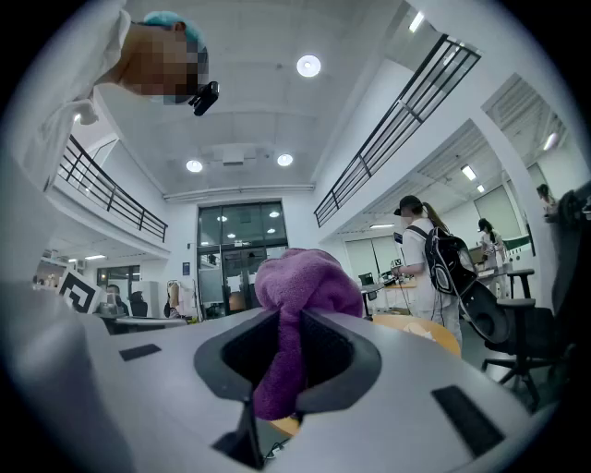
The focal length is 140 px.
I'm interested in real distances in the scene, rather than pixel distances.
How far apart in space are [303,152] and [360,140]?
216.6cm

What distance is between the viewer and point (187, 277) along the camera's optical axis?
393.8 cm

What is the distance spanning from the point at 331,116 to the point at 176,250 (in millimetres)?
6698

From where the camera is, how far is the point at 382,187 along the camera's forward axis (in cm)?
227.9

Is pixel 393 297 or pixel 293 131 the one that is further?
pixel 293 131

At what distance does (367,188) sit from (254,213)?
4167 millimetres

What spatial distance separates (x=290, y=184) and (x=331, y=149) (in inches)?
86.88

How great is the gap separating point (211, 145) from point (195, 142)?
19.40 inches

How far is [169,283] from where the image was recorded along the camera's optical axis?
3.52 m

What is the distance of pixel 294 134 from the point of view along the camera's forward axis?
149.13 inches

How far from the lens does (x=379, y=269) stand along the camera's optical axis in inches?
214.44

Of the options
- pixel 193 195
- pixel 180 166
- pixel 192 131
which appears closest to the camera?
pixel 192 131

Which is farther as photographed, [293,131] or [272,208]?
[272,208]

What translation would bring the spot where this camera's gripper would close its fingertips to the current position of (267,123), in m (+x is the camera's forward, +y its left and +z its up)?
(3.207, 0.713, 3.383)

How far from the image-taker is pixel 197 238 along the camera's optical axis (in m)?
4.57

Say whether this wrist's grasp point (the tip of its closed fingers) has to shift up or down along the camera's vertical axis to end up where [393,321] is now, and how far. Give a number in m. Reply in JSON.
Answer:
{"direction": "down", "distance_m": 0.478}

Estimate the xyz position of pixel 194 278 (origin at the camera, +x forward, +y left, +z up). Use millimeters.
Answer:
(4006, 3267, -1328)

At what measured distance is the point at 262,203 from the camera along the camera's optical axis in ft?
18.36

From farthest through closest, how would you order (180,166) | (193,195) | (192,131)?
(193,195)
(180,166)
(192,131)

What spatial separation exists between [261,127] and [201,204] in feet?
11.73

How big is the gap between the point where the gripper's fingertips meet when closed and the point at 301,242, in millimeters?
5116

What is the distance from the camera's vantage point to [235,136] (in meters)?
3.45

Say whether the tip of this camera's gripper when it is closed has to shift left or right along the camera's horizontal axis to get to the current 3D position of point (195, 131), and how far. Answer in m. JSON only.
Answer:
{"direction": "left", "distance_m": 2.742}

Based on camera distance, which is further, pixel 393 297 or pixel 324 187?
pixel 324 187

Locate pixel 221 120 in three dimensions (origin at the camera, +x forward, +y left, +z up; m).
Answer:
(2.890, 1.949, 3.242)

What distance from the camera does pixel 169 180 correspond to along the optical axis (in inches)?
152.51

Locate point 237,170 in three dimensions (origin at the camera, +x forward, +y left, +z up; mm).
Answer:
(4456, 1927, 2416)
